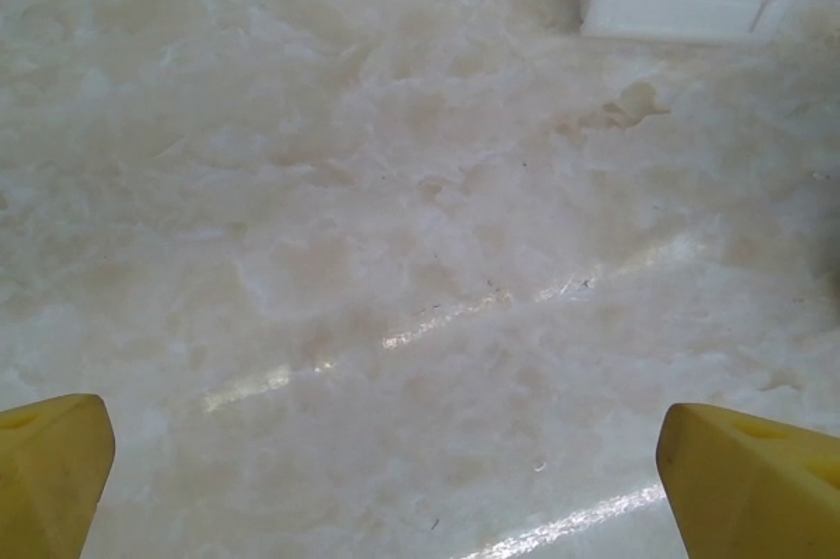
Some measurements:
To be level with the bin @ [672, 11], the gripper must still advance 29.3 cm.
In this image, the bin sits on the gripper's right.
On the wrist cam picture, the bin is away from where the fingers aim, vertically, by 4.3 cm up.
